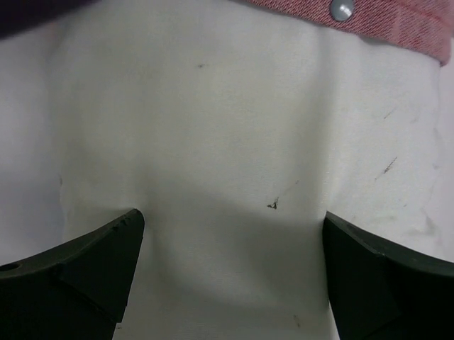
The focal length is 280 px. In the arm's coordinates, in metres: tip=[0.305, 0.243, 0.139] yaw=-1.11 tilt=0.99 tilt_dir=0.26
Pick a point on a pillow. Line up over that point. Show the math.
Pillow: at (213, 142)
Where the gripper would land: (226, 215)
Offset right in the picture: about -0.012 m
Offset up in the picture: about 0.035 m
Picture right, in the arm's axes = (cos(yaw), sin(yaw)) = (cos(-1.11), sin(-1.11)) = (0.445, -0.896)
Picture up, in the arm's axes = (-sin(yaw), cos(yaw)) = (0.896, 0.445)
Move = offset right * picture right + offset up * picture up = -0.012 * (0.445, -0.896) + 0.035 * (0.896, 0.445) = (0.026, 0.026) m
Goal = tip + move = (0.305, 0.243) + (0.026, 0.026) = (0.331, 0.269) m
Distance to move = sqrt(0.026^2 + 0.026^2) = 0.037 m
Lined up to begin with (within 0.02 m)? 0.037 >= 0.02, so no
